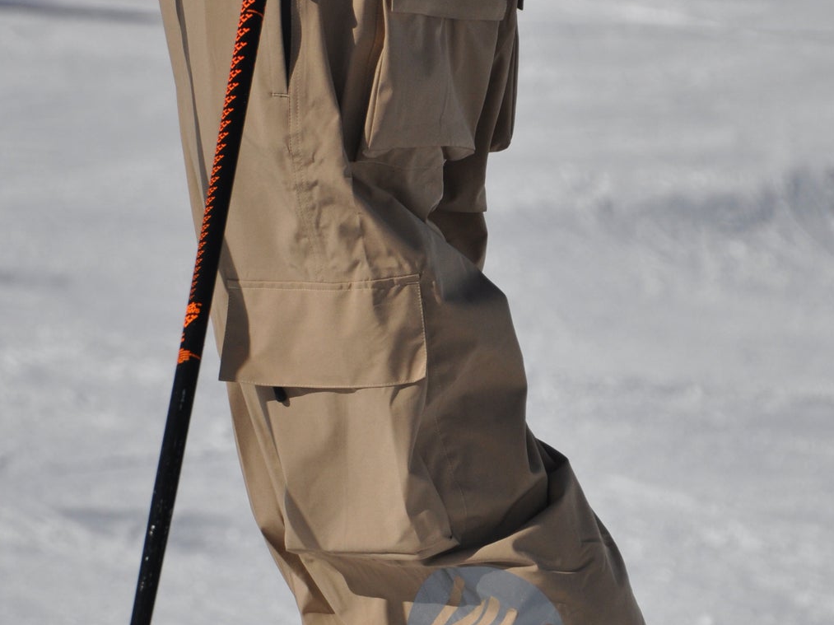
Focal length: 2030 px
The longest side of the cargo pocket on pant leg near column 342, row 410 is approximately 0.27 m.
In this image, the depth of the cargo pocket on pant leg near column 342, row 410 is roughly 1.95 m.
